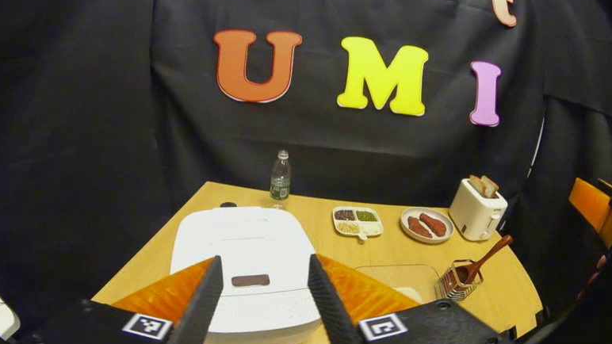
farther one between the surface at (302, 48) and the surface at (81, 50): The surface at (302, 48).
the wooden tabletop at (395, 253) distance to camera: 59.2 centimeters.
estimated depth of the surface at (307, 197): 86.4 centimeters.
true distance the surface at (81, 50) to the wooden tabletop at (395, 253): 109.3 centimeters.
